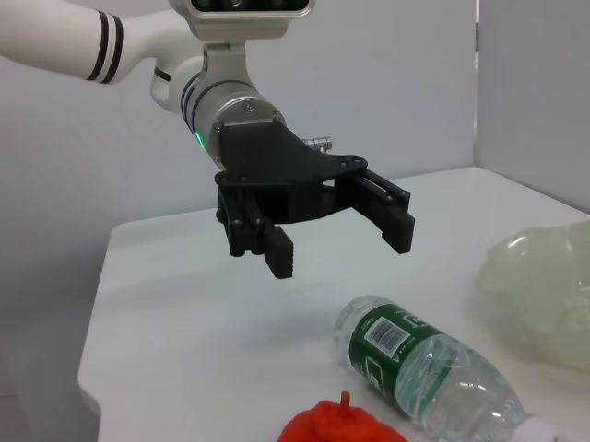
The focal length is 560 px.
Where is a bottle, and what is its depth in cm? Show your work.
Pixel: (441, 382)
Edge pixels: (413, 422), (475, 352)
Size in the image = √((475 − 413)² + (422 − 352)²) = 94 px
Actual size ≈ 6.1 cm
Distance from the camera = focal length × actual size / size in the image = 560 × 6.1 / 94 = 36.3 cm
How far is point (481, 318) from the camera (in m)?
0.510
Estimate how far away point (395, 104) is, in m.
0.875
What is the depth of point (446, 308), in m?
0.531
